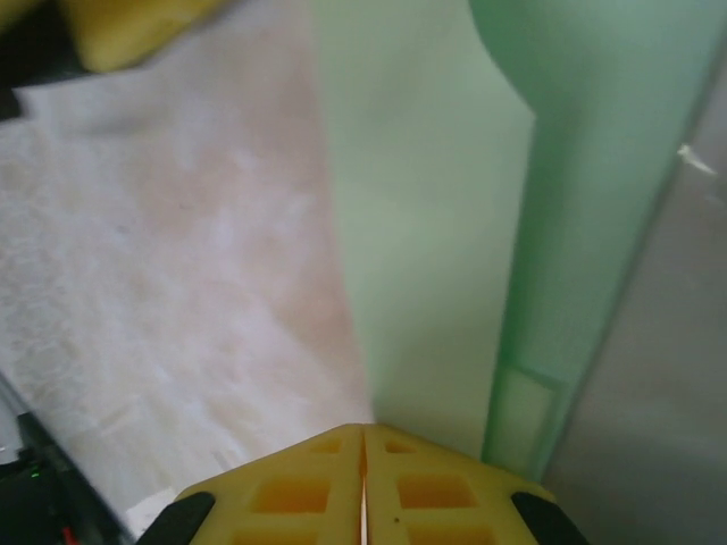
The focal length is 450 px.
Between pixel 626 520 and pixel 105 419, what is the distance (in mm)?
242

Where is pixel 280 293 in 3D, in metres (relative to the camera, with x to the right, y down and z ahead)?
(-0.020, 0.004, 0.108)

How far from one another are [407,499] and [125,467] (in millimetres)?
208

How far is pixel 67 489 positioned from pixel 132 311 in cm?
20.5

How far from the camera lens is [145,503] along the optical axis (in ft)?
0.71

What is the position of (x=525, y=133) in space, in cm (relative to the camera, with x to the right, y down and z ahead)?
(2.2, -2.0, 6.1)

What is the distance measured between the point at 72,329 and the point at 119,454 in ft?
0.23

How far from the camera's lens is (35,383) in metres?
0.33

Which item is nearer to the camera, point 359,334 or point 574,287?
point 574,287

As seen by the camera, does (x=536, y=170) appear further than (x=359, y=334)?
No

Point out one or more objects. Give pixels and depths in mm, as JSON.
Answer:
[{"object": "sheet", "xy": [432, 250], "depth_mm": 75}]

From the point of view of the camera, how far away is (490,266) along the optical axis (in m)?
0.07

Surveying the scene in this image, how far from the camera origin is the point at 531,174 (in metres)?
0.06

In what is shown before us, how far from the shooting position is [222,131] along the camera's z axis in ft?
0.36

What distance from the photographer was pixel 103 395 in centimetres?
22.3

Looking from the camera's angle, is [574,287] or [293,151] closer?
[574,287]

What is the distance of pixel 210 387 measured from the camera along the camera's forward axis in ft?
0.47

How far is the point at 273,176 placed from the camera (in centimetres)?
10.1
